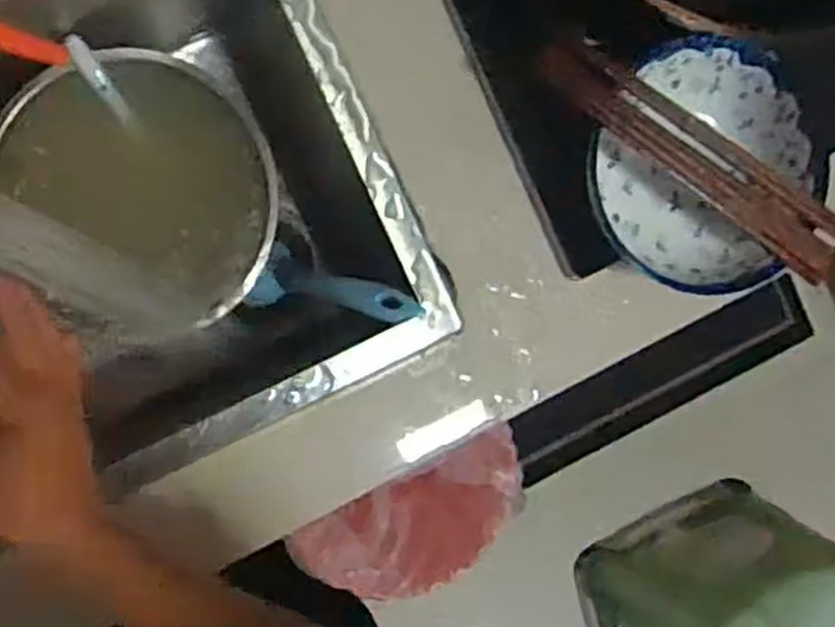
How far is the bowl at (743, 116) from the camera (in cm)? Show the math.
Opposite edges: (703, 37), (703, 295)
True size ≈ 18.3 cm
Size in the image = 295 - 37 = 258 px
Focal length ≈ 840 px
Depth = focal length × true size / size in the image = 840 × 18.3 / 258 = 59.6 cm
